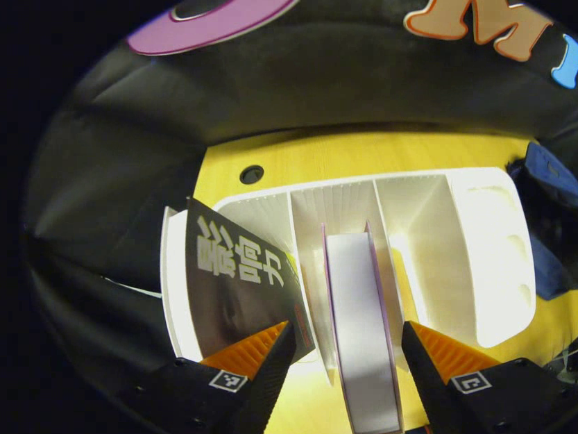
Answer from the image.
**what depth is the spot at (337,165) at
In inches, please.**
16.2

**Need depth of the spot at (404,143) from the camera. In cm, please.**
42.2

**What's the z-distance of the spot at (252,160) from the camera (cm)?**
45.3

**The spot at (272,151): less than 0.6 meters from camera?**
yep

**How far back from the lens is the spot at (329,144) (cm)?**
44.6

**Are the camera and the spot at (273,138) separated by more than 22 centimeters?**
yep

